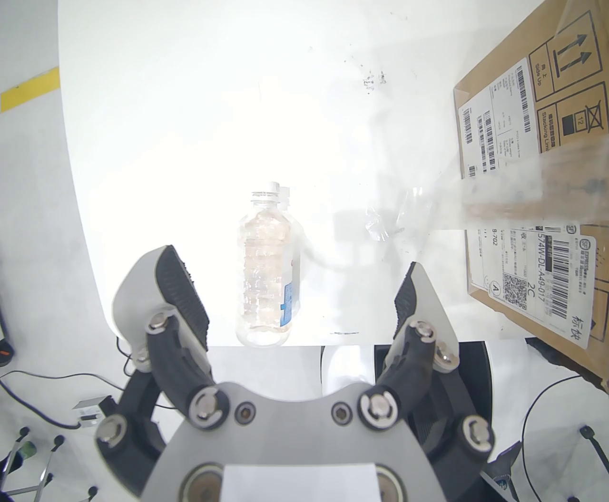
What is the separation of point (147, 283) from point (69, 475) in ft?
8.076

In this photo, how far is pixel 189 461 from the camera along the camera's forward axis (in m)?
0.049

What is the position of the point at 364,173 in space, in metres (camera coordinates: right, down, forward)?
(0.079, -0.092, 0.261)

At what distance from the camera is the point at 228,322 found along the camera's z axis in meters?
0.319

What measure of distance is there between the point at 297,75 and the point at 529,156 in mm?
235

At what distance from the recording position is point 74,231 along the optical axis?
1.047 metres

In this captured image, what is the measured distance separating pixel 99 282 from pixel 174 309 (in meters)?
0.350

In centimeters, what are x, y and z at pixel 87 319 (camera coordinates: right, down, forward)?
(-107.7, 34.4, 111.4)

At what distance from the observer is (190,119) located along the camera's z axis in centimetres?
27.1

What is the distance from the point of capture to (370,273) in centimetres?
28.3

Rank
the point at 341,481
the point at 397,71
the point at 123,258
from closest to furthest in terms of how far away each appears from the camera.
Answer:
the point at 341,481
the point at 397,71
the point at 123,258

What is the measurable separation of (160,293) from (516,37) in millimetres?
281

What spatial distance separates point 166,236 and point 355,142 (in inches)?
10.62

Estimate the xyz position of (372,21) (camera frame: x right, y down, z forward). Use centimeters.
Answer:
(8.4, -25.3, 23.0)

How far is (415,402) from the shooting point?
0.213 ft

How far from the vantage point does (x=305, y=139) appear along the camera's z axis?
10.28 inches

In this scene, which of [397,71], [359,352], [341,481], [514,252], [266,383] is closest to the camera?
[341,481]

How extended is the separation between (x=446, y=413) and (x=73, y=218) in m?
1.496

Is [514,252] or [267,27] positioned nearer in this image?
[514,252]

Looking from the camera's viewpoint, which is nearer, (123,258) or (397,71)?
(397,71)

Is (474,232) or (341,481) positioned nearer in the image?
(341,481)

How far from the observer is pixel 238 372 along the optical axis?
1090mm

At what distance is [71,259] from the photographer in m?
1.073
